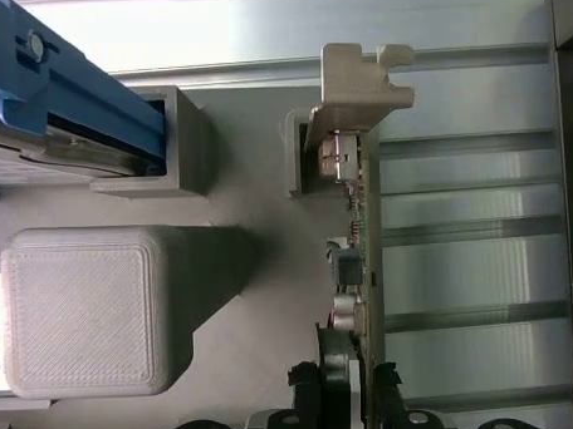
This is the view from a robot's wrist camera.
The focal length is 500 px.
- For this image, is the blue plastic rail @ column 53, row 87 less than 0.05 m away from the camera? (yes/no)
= No.
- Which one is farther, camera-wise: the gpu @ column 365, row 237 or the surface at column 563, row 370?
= surface at column 563, row 370
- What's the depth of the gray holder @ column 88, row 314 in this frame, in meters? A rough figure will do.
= 0.08
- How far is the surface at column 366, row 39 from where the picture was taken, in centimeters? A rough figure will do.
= 23
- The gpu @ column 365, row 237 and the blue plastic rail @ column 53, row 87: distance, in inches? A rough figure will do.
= 4
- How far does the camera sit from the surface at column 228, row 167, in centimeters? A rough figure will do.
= 23
